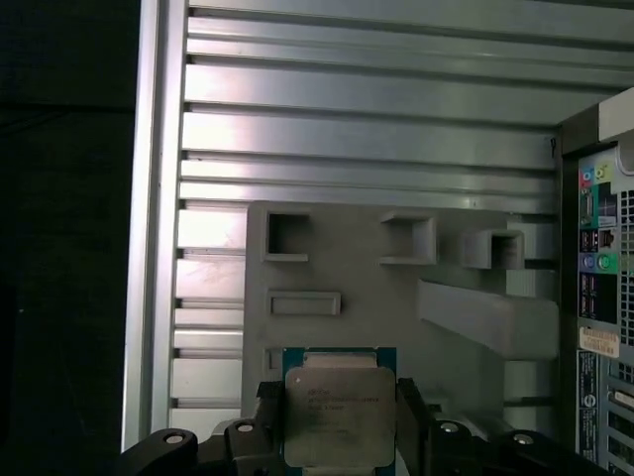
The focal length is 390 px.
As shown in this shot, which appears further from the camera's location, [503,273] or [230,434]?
[503,273]

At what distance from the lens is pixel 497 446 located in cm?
11.1

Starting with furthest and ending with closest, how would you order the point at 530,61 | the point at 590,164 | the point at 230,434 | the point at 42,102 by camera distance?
the point at 42,102, the point at 530,61, the point at 590,164, the point at 230,434

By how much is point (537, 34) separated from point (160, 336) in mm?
415

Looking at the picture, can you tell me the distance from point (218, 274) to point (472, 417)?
24.0 cm

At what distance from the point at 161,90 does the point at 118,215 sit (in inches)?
36.51

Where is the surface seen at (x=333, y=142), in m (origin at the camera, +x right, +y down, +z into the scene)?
(0.015, -0.083, 0.329)

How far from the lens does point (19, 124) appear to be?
3.611 feet

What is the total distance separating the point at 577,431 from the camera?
321mm

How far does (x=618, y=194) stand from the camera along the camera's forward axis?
0.943 ft

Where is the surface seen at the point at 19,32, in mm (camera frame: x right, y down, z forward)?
(-839, -595, 1104)

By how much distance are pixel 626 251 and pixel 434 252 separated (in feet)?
0.452

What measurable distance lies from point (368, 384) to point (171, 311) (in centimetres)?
21.3

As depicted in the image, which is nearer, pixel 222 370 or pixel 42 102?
pixel 222 370

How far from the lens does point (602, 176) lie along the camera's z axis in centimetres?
30.2

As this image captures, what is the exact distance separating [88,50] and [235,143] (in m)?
1.092

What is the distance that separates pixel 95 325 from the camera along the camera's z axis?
1.114 m

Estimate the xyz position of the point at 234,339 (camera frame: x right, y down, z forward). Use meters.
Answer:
(-0.065, 0.079, 0.318)

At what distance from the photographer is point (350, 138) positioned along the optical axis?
33.0 cm

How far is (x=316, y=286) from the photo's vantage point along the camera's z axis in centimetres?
31.7

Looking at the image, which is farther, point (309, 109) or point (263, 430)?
point (309, 109)

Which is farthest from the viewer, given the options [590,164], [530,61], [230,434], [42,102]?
[42,102]

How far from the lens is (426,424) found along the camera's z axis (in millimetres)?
118
